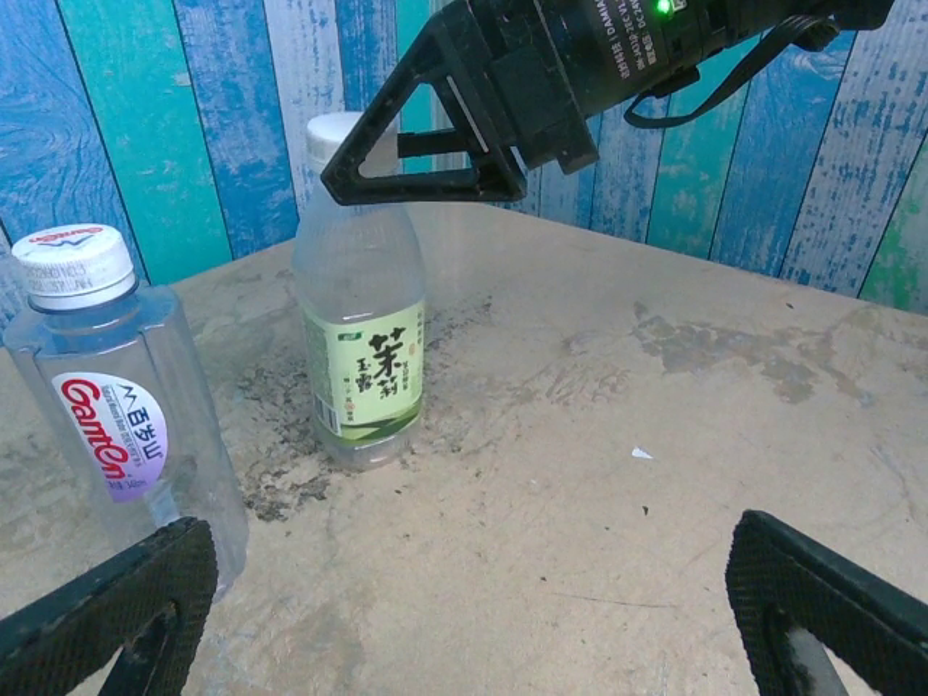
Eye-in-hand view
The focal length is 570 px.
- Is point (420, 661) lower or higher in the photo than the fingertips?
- Lower.
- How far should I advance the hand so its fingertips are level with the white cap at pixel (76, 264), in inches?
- 3.9 inches.
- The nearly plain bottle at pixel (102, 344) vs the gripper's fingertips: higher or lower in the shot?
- Higher.
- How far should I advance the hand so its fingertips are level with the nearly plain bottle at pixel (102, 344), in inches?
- 3.7 inches.
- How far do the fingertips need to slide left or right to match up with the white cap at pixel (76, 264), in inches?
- Left: 4.9 inches.
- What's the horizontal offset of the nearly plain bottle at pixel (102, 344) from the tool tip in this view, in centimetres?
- Left: 12.2 centimetres.
